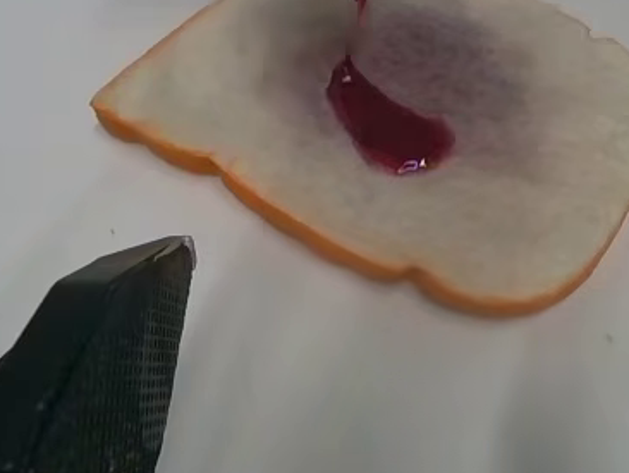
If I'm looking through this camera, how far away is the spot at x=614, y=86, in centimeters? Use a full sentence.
The scene depth at the spot at x=614, y=86 is 17.8 cm.
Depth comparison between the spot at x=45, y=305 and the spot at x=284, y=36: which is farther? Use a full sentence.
Between the spot at x=45, y=305 and the spot at x=284, y=36, the greater distance from the camera belongs to the spot at x=284, y=36.
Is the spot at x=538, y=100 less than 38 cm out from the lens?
Yes.
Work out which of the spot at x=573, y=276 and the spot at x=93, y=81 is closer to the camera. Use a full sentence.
Between the spot at x=573, y=276 and the spot at x=93, y=81, the one closer to the camera is the spot at x=573, y=276.
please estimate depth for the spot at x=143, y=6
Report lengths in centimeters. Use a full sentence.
In this image, the depth of the spot at x=143, y=6 is roughly 21.2 cm.
